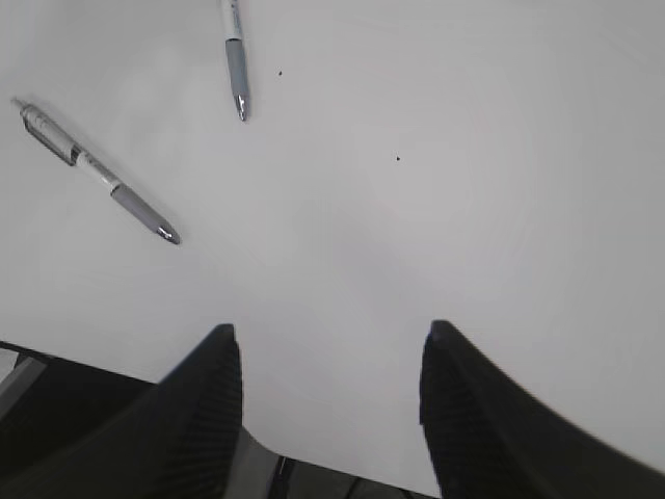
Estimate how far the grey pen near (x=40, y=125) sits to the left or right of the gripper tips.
Left by 19.5 cm
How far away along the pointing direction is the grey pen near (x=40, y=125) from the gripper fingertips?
Approximately 25.9 cm
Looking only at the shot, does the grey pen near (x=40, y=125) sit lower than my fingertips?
No
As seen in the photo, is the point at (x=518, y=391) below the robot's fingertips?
Yes
